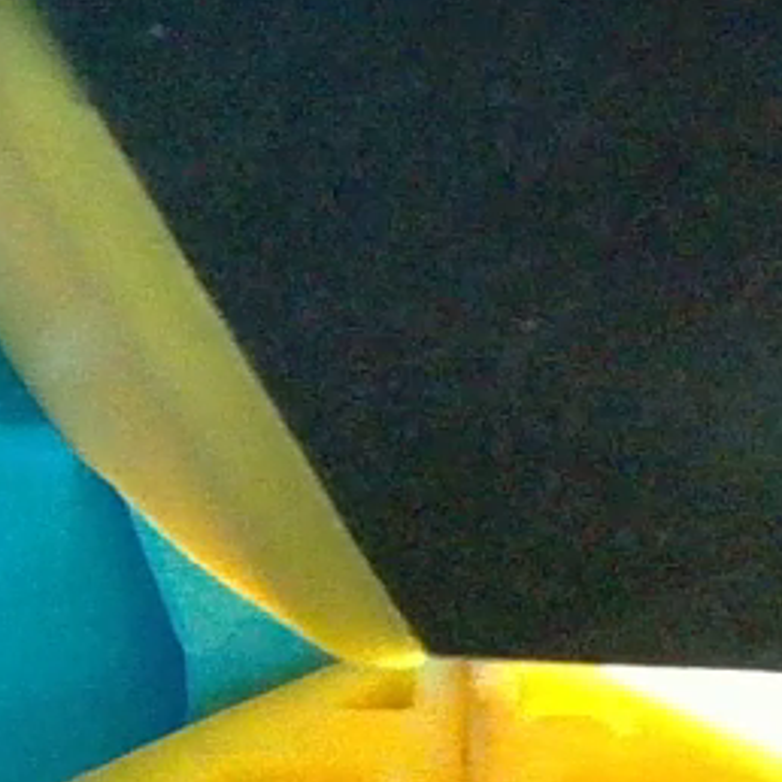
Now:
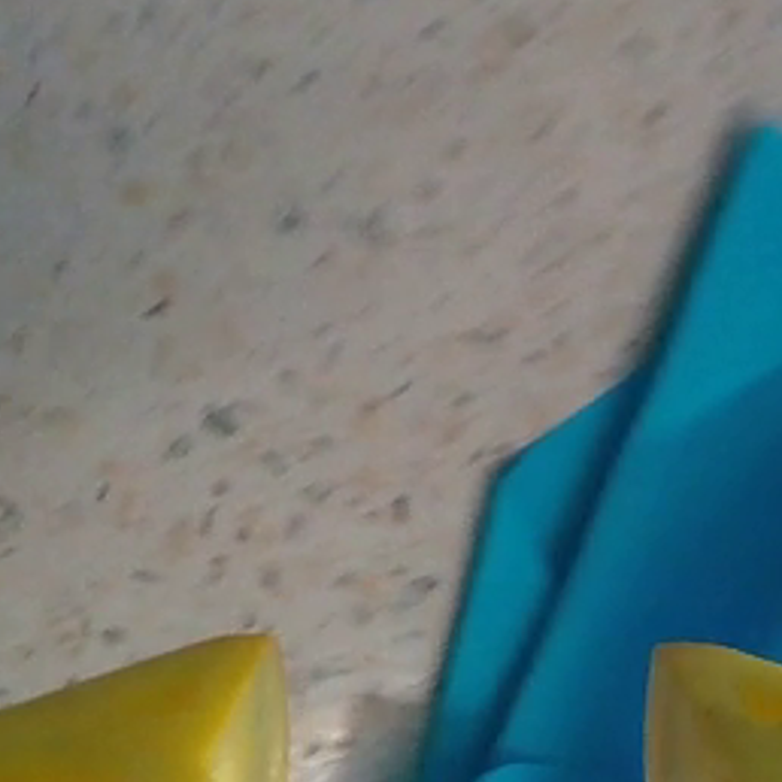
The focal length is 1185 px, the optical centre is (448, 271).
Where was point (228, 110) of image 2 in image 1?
out of view
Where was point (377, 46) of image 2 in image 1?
out of view
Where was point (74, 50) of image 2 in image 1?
out of view
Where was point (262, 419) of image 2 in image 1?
out of view
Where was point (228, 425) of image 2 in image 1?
out of view
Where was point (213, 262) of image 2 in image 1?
out of view
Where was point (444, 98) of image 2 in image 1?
out of view
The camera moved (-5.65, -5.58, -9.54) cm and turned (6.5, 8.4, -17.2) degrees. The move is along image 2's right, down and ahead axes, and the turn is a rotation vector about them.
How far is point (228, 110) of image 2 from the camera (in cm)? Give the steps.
Match in image 1: out of view, so can't triangulate
Depth ≈ 14.5 cm
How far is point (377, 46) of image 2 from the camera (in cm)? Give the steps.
Match in image 1: out of view, so can't triangulate
Depth ≈ 15.6 cm
